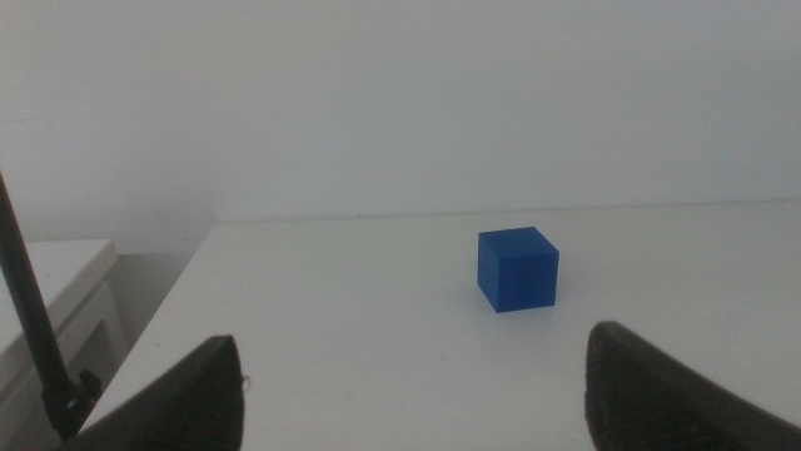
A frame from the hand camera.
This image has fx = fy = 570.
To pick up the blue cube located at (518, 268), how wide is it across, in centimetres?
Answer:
~6.8 cm.
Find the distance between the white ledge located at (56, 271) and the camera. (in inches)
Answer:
~22.0 in.
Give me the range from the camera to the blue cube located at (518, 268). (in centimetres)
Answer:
~44.9 cm.
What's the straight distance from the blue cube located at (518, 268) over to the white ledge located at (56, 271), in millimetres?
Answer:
~444 mm.
